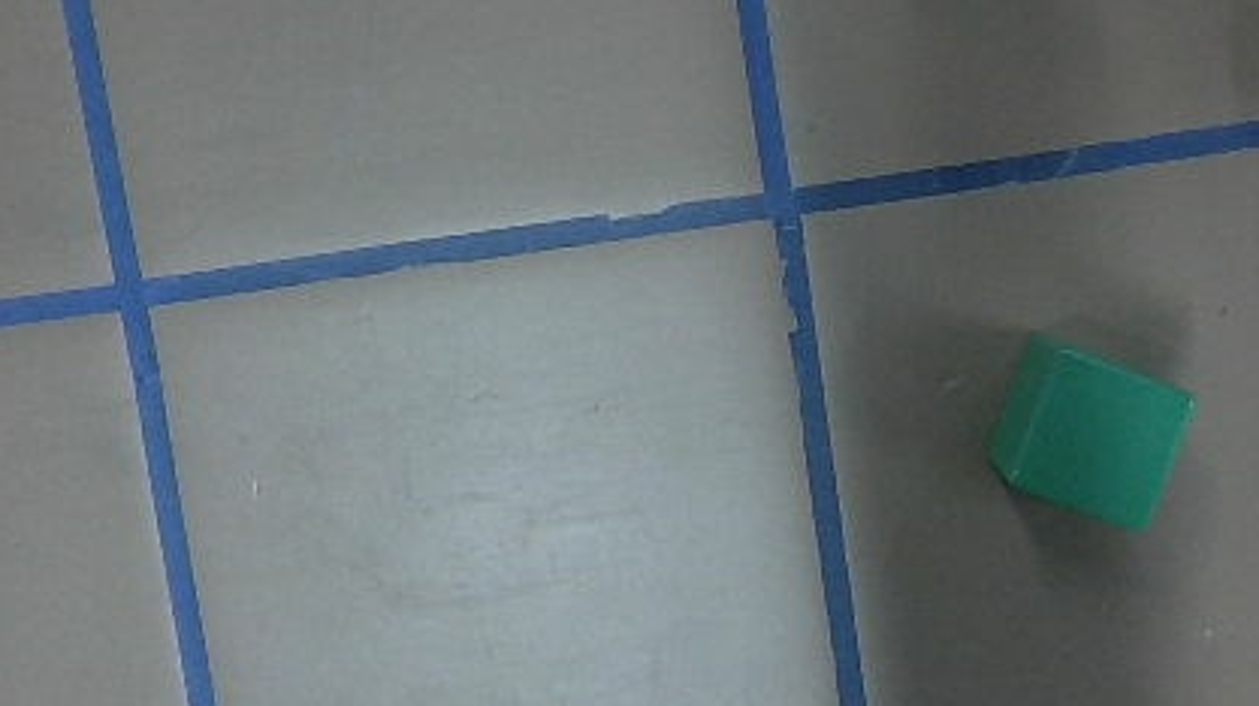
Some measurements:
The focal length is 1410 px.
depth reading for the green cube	46 centimetres
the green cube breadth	6 centimetres
